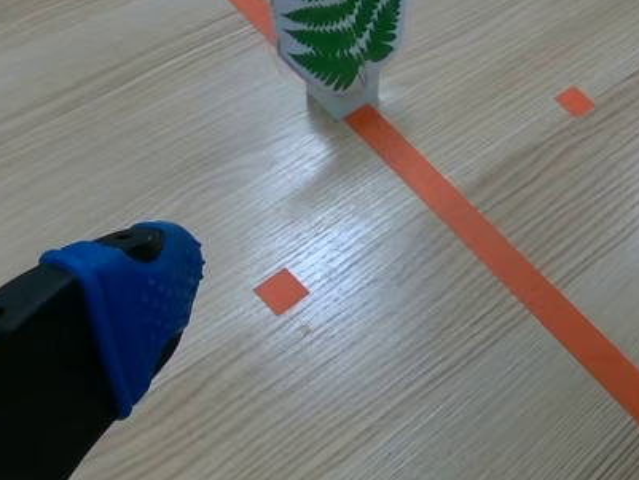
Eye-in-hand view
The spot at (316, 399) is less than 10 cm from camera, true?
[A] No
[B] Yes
A
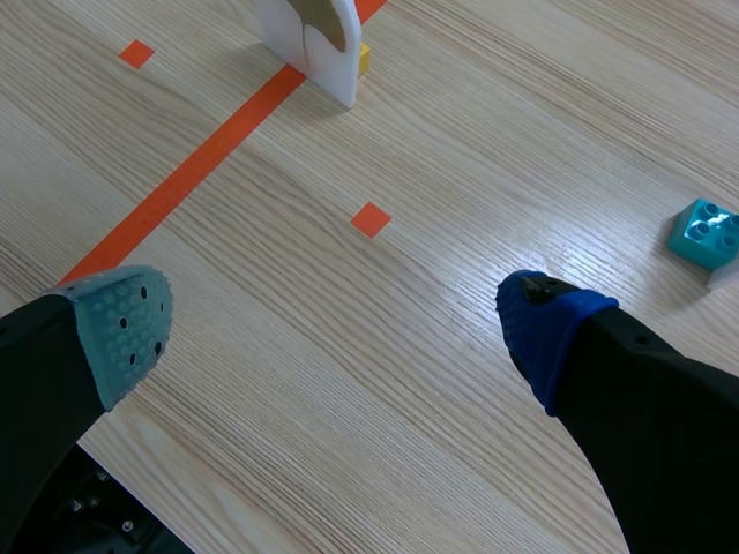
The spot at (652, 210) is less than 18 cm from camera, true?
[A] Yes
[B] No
B
